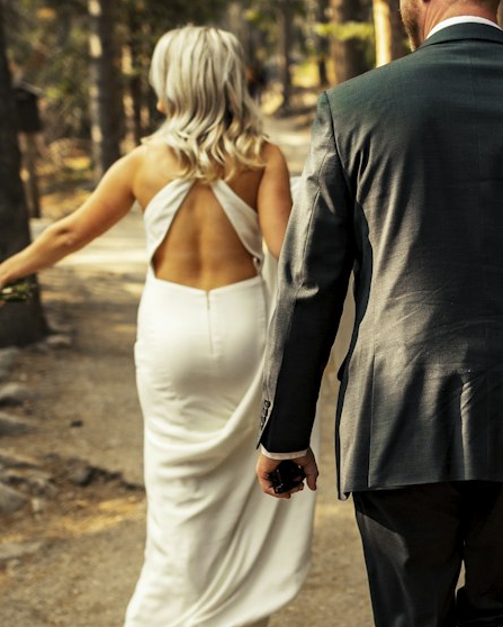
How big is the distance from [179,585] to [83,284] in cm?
876

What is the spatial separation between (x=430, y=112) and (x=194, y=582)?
249cm

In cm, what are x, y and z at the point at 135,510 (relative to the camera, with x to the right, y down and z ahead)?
(-69, 119, 696)

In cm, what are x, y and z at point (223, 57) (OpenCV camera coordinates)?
(-10, -96, 424)

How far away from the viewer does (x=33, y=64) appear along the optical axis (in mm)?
25809

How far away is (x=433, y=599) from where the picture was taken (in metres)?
2.79

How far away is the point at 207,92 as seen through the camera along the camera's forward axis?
4.25 metres

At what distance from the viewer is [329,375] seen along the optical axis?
925cm

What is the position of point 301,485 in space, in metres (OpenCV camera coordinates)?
(0.13, 0.46, 3.03)

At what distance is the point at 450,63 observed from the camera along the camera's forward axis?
8.67 ft

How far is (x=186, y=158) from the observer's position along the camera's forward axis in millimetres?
4294

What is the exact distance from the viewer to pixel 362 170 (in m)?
2.69

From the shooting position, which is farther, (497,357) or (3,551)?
(3,551)

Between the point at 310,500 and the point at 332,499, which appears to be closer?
the point at 310,500

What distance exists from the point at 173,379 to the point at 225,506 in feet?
1.78

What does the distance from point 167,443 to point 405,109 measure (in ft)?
7.31

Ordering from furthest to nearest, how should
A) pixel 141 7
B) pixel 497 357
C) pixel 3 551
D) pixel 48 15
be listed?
pixel 48 15 → pixel 141 7 → pixel 3 551 → pixel 497 357

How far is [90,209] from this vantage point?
4436 mm

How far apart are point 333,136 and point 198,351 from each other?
180cm

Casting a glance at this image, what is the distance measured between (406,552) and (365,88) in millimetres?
1132

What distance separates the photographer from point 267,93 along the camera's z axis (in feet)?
142

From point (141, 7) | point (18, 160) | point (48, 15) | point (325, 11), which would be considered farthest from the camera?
point (325, 11)

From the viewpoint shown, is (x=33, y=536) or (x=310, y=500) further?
(x=33, y=536)
